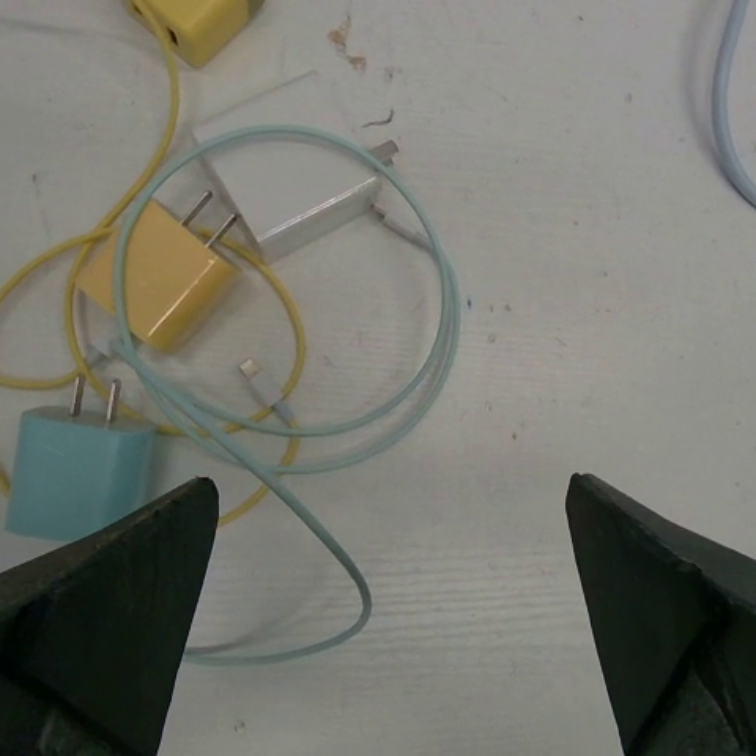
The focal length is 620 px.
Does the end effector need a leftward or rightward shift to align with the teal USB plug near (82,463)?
To bring the tool in line with the teal USB plug near (82,463), nudge it left.

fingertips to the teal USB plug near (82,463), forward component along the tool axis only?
Moving straight along its axis, the tool tip reaches the level of the teal USB plug near (82,463) after 4.0 cm.

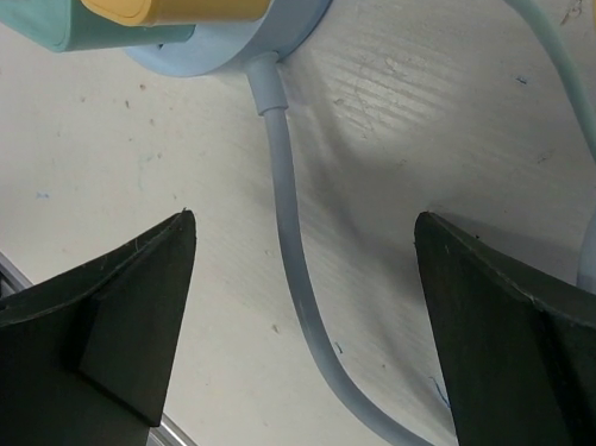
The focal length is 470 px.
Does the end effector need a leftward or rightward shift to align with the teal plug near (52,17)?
To bring the tool in line with the teal plug near (52,17), nudge it left.

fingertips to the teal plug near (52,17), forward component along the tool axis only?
Moving straight along its axis, the tool tip reaches the level of the teal plug near (52,17) after 2.0 cm.

